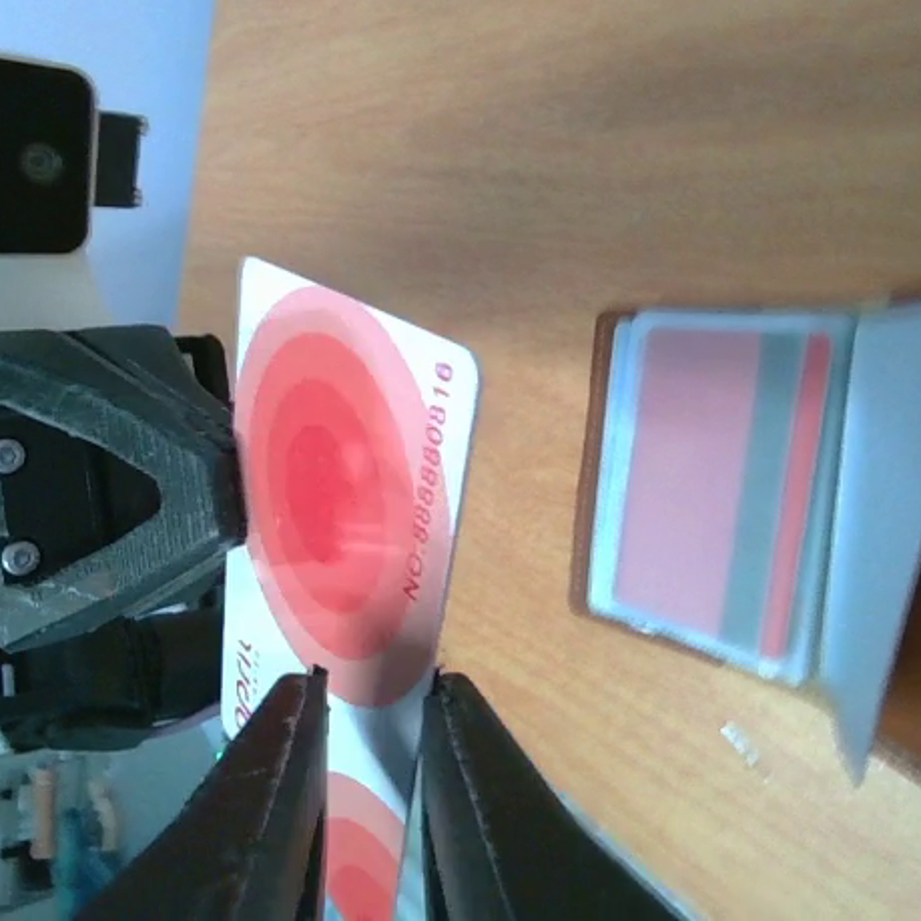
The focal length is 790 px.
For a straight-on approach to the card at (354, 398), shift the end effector 0.00 m to the left and 0.03 m up.
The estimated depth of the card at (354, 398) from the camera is 0.10 m.
